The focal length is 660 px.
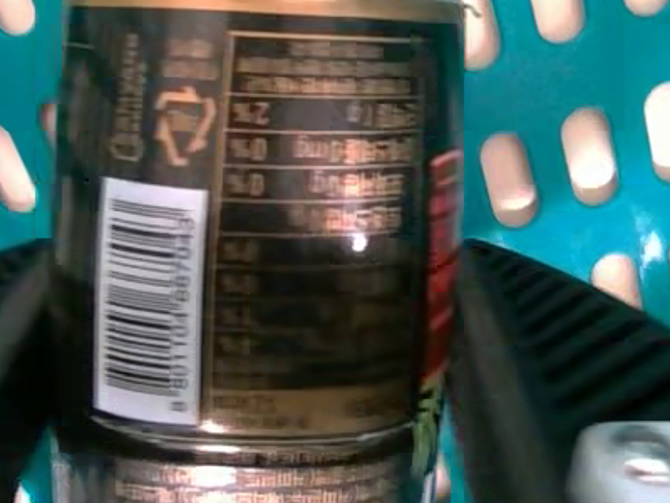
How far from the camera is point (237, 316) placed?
0.083 meters

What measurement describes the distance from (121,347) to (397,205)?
0.041 m

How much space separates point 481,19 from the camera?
0.439 feet

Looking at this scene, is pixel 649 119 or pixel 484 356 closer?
pixel 484 356

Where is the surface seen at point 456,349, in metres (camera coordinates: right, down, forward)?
(0.018, 0.015, 0.102)

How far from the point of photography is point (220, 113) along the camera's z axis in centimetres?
7.8

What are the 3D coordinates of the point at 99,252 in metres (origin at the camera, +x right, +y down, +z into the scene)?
(-0.031, 0.000, 0.084)

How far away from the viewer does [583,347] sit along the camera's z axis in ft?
0.299

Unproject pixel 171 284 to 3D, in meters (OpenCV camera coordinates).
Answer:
(-0.021, 0.004, 0.082)

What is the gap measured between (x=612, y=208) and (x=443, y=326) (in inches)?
2.79

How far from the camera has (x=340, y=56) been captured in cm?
8.0

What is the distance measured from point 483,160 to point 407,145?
64 millimetres

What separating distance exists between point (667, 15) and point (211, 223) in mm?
109

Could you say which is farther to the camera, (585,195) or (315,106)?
(585,195)

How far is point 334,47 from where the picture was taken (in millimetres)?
79

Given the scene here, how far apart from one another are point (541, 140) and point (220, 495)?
100mm

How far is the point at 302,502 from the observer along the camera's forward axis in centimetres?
9.0

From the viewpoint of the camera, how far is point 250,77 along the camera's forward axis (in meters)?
0.077

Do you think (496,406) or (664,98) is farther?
(664,98)

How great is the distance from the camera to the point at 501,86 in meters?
0.139

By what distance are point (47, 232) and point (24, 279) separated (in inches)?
2.00
